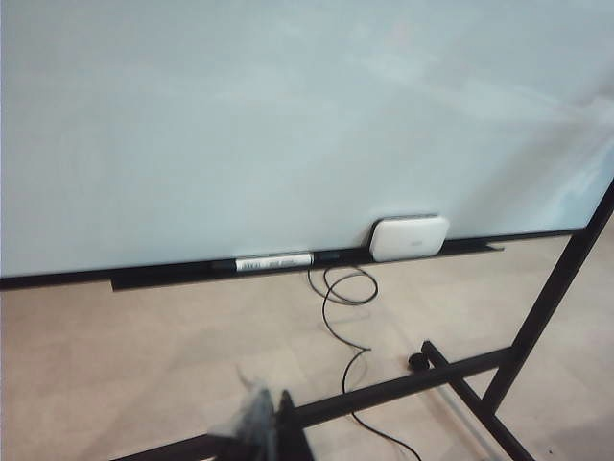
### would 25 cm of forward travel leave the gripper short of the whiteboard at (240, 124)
Yes

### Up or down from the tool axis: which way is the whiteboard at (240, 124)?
The gripper should go down.

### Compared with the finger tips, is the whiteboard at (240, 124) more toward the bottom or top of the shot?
The whiteboard at (240, 124) is closer to the top edge than the finger tips.

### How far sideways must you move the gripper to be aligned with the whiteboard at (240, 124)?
I'd say 7 cm left.

